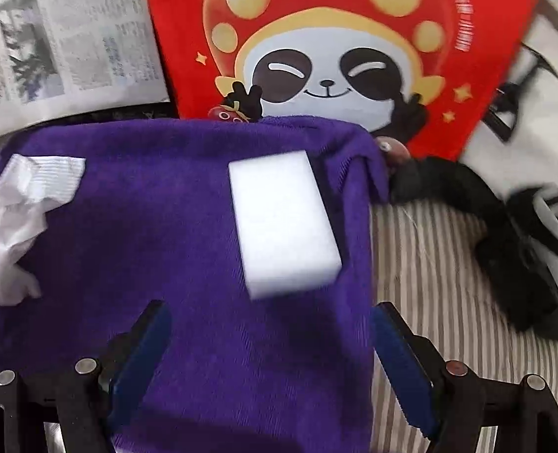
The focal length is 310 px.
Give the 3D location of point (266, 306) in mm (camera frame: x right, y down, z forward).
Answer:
(-7, 46, 170)

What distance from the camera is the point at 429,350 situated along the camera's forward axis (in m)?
0.079

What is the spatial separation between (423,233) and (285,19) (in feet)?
0.548

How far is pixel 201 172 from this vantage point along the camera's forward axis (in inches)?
8.50

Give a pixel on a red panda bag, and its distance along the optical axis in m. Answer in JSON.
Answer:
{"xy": [340, 12], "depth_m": 0.132}

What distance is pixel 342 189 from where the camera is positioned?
0.190 meters

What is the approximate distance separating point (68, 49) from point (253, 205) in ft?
0.618

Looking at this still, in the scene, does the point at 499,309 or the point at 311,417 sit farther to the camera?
the point at 499,309

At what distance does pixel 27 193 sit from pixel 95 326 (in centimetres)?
14.9

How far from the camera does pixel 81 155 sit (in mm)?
220

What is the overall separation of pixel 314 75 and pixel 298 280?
0.122 metres

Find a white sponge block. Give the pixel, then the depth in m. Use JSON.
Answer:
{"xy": [283, 224], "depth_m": 0.163}

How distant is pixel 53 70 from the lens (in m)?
0.171

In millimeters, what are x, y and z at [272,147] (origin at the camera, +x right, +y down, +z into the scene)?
(-4, -53, 199)

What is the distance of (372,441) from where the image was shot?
0.442ft

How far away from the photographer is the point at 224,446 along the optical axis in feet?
0.418

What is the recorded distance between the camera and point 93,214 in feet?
0.664

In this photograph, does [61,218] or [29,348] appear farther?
[61,218]

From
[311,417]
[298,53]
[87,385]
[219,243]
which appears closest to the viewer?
[87,385]
